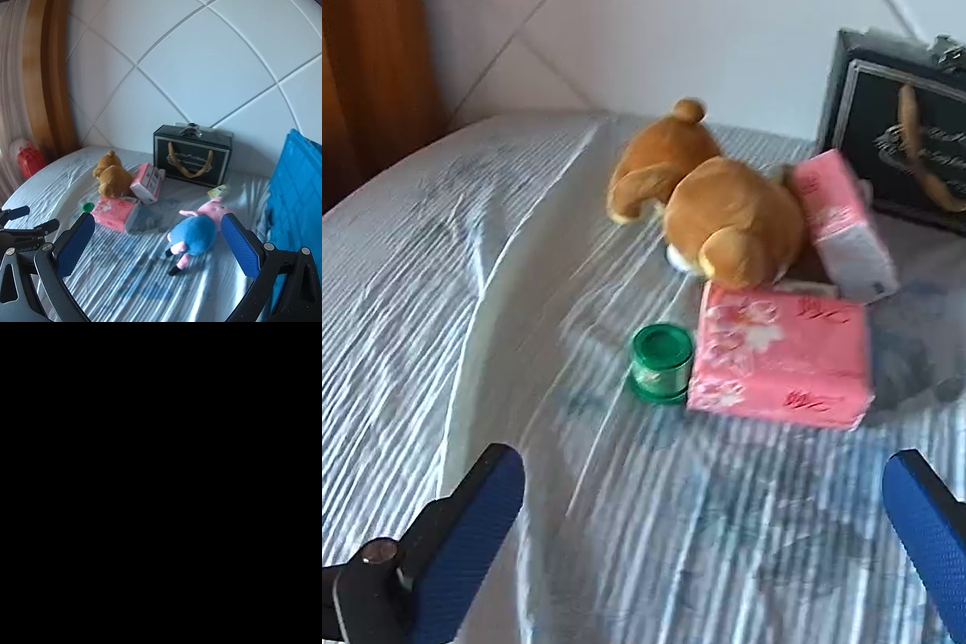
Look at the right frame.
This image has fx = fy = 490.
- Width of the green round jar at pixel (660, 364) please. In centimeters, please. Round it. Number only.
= 4
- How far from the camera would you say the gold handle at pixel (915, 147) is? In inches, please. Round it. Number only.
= 16
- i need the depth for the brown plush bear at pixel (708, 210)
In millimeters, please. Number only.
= 313
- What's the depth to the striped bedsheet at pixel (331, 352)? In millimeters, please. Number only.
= 316
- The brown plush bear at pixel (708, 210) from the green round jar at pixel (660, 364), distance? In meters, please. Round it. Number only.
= 0.11
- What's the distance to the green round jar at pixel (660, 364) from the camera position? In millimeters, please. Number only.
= 280
